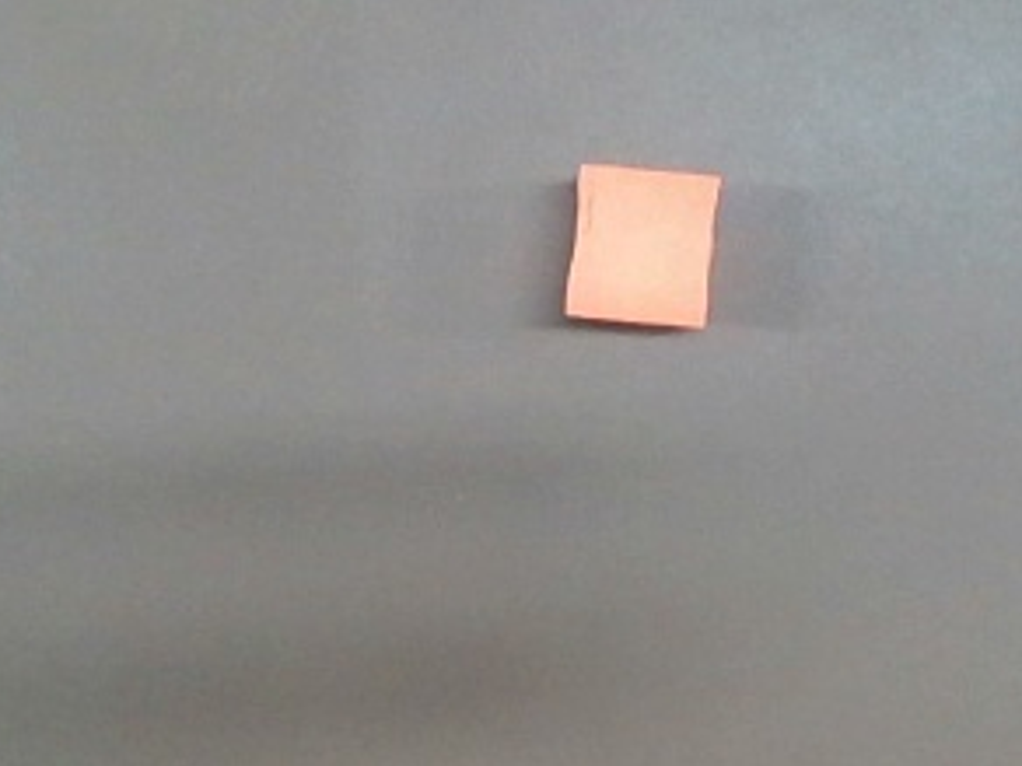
From the image, the width of the orange block @ (642, 218) is estimated at 6 cm.
The orange block @ (642, 218) sits 57 cm from the camera.
